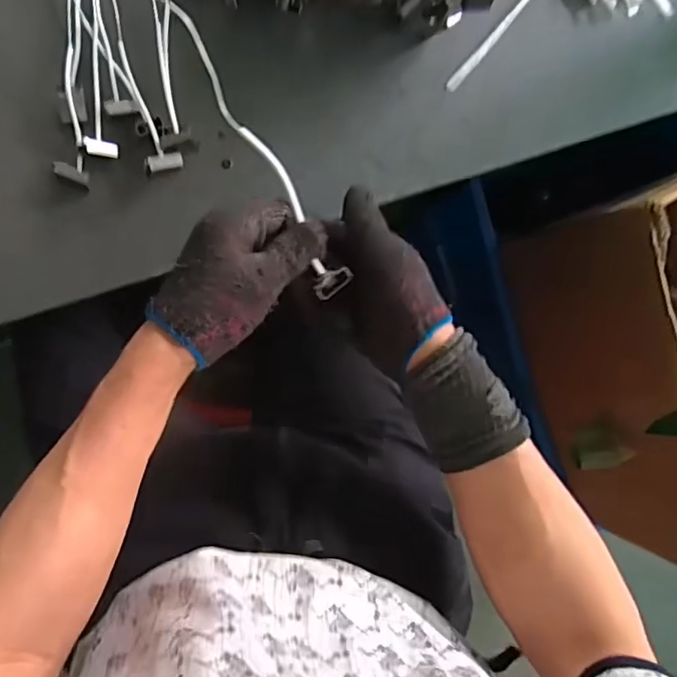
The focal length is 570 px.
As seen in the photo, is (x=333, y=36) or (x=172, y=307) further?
(x=333, y=36)

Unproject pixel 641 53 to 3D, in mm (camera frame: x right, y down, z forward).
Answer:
(347, -335, 724)

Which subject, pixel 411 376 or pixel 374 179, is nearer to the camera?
pixel 411 376

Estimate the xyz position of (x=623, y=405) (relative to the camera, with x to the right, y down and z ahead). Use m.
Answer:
(0.359, 0.086, 0.795)

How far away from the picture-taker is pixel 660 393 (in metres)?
0.724

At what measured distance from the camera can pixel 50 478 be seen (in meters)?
0.347

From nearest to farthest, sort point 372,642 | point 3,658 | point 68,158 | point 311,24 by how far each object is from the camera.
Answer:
point 3,658, point 372,642, point 68,158, point 311,24

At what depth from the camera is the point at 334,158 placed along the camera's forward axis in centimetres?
62.7

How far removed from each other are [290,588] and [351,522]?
106mm

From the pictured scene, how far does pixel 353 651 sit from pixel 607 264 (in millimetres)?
588

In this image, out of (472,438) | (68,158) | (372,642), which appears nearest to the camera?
(372,642)

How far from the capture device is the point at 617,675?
368 millimetres

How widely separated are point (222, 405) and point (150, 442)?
272 mm

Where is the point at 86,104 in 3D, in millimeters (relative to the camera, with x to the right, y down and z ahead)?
(-249, -230, 532)

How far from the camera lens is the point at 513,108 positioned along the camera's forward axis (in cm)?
66.9

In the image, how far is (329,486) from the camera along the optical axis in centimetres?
49.8

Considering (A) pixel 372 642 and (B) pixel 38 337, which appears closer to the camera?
(A) pixel 372 642

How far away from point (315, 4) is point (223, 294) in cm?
41.6

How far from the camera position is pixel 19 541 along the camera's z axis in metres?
0.334

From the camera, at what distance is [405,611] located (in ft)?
1.336

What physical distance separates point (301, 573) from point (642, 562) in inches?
56.13

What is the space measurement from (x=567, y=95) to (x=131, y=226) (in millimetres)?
511

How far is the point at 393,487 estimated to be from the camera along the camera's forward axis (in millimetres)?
524
